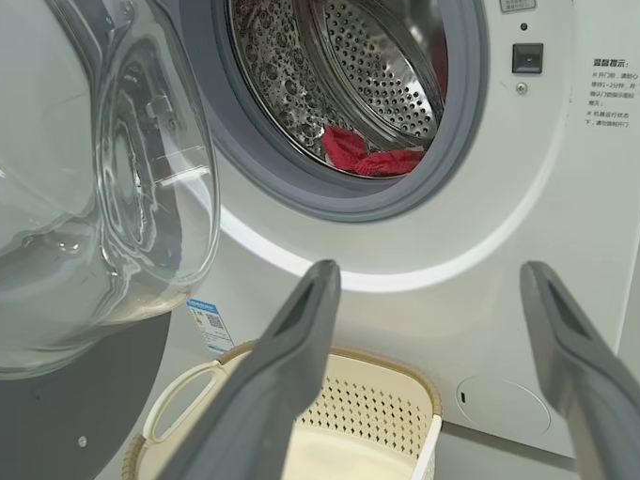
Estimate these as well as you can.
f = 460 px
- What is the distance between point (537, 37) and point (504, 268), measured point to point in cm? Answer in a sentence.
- My estimate is 18.4cm.
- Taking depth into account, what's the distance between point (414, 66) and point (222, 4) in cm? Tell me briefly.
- About 33.4cm, straight-line.
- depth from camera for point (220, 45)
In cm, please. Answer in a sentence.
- That's 49.7cm.
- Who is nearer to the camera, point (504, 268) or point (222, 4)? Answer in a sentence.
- Point (504, 268) is closer to the camera.
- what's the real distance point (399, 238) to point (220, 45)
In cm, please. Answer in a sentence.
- The distance is about 27.2cm.
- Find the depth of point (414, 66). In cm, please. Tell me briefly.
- 70.9cm or so.
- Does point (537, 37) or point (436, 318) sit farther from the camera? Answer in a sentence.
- Point (436, 318) is further.
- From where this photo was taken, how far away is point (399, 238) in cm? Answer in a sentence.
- The depth is 44.3cm.
